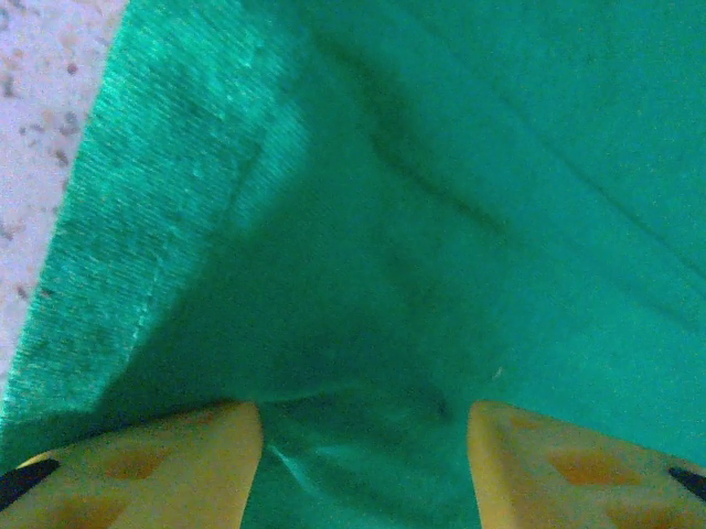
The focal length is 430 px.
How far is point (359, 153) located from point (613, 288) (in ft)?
0.293

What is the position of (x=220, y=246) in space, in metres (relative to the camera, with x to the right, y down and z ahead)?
(-0.025, -0.003, 0.080)

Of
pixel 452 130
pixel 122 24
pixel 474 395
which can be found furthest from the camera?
pixel 474 395

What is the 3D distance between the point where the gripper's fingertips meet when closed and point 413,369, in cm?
1.9

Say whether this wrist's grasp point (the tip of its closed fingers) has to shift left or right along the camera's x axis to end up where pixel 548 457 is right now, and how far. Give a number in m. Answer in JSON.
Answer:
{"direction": "right", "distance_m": 0.030}

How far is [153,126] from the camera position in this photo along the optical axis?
0.237ft

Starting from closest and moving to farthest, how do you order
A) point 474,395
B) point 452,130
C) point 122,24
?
point 122,24 → point 452,130 → point 474,395

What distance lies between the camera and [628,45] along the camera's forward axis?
10.9 cm

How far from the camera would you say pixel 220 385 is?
86 millimetres

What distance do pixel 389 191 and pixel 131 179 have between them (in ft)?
0.163

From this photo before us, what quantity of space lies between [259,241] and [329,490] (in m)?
0.064

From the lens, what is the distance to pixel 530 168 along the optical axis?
105 millimetres

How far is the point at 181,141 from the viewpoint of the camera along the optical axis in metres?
0.074

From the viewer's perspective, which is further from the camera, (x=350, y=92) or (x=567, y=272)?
(x=567, y=272)

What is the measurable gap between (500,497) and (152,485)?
0.056 m

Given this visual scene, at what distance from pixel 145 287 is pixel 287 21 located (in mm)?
53

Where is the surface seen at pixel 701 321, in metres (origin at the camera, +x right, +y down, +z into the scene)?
(0.118, 0.019, 0.144)

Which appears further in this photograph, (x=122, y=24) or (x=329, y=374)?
(x=329, y=374)

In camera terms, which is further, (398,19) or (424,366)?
(424,366)

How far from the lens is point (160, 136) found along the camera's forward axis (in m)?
0.073

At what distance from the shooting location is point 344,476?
10.4cm

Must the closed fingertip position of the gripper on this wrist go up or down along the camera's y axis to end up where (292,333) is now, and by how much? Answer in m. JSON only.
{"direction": "up", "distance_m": 0.020}

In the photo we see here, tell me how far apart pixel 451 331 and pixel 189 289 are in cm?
6.2

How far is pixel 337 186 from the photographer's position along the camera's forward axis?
8.6 centimetres

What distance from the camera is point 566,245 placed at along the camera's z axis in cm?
11.4

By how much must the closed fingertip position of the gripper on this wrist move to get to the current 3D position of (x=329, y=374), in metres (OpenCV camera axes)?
(-0.007, -0.010, 0.003)

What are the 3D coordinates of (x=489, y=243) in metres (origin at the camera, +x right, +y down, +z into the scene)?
(0.033, -0.005, 0.105)
